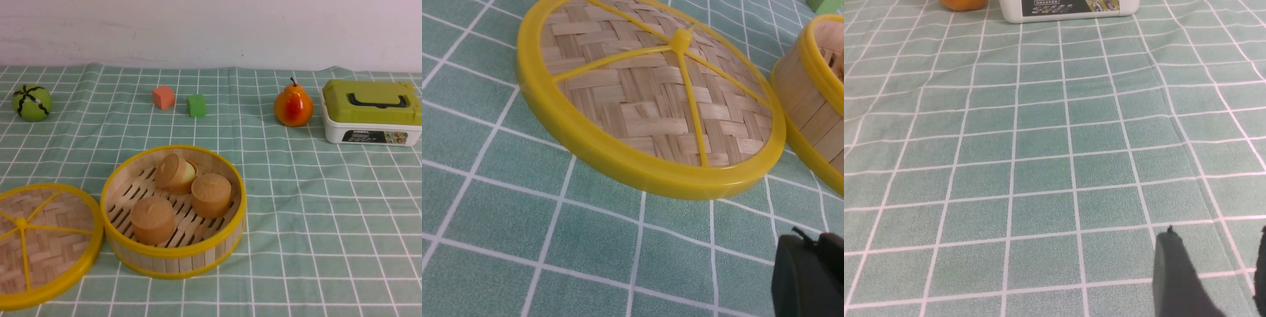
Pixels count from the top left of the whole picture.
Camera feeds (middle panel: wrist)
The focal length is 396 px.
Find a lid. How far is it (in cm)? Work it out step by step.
Position in the image: (653, 101)
Opposite edges: (519, 30), (777, 160)
Apparent size = √((777 - 519)² + (160 - 30)²) = 289 px
Actual size ≈ 20.4 cm
Distance from the camera = focal length × actual size / apparent size = 396 × 20.4 / 289 = 28.0 cm
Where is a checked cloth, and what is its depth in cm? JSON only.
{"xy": [481, 212], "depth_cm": 19.5}
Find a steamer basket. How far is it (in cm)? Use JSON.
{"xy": [837, 141], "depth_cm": 31.1}
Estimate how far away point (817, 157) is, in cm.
32.6
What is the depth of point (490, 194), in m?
0.20
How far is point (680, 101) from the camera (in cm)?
27.0
